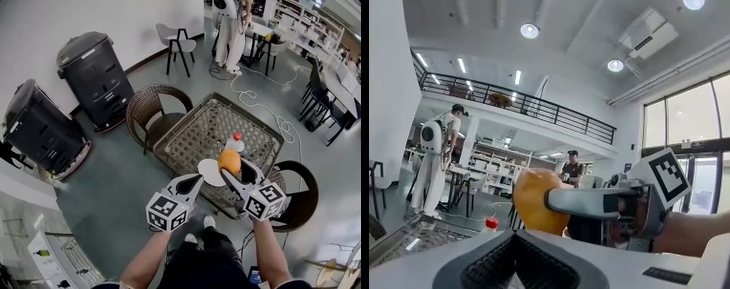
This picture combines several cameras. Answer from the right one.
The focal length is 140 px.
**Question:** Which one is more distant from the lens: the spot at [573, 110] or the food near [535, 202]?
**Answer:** spot at [573, 110]

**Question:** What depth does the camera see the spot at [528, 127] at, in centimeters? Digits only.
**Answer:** 460.4

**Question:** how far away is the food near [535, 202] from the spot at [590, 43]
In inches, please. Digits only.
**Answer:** 237.6

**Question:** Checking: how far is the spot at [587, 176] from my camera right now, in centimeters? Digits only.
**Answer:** 589.1

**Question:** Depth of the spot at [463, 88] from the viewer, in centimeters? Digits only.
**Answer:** 426.0

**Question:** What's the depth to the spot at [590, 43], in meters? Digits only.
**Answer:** 4.738

